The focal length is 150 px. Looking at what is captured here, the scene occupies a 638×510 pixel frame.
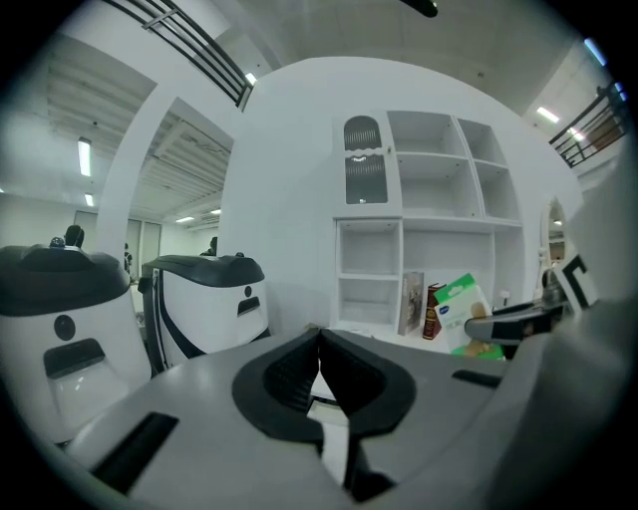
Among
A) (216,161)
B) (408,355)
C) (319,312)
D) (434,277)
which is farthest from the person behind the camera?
(216,161)

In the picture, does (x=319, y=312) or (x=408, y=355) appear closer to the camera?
(x=408, y=355)

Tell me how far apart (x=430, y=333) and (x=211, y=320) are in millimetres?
886

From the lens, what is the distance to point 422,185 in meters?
0.755

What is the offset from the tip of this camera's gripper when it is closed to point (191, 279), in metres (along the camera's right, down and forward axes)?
(-0.490, 0.040, 0.363)

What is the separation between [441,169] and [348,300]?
36.38 inches

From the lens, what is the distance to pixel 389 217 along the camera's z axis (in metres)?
0.592

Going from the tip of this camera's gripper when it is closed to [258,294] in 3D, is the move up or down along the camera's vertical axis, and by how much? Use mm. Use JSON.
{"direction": "down", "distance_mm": 158}

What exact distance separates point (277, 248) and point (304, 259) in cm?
23.0

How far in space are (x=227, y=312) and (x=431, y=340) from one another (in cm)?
85.8

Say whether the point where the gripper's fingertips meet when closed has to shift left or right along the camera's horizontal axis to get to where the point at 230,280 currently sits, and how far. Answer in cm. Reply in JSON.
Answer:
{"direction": "left", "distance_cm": 38.2}

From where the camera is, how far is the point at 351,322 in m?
0.711

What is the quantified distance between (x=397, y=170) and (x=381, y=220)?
247 millimetres

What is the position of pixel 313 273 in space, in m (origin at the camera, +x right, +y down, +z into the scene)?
(-0.030, 0.119, 0.962)

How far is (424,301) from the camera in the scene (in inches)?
29.16

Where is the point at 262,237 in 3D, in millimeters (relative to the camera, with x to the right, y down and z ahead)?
(-427, -135, 1116)

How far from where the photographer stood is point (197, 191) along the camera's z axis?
2.873m

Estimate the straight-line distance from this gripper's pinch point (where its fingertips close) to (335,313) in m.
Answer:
0.604

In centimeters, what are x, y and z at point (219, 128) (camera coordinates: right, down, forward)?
(-102.2, -131.5, 112.1)

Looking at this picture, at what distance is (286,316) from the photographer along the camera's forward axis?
40.03 inches

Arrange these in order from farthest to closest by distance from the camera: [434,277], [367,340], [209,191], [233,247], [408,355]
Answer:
[209,191]
[233,247]
[434,277]
[367,340]
[408,355]

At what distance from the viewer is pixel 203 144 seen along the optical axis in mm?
1514

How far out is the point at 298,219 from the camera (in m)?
1.014

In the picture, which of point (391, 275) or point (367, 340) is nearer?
point (367, 340)

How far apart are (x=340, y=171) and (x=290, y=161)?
609mm

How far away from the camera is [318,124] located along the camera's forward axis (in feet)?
3.228

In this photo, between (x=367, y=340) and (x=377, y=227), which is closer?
(x=367, y=340)
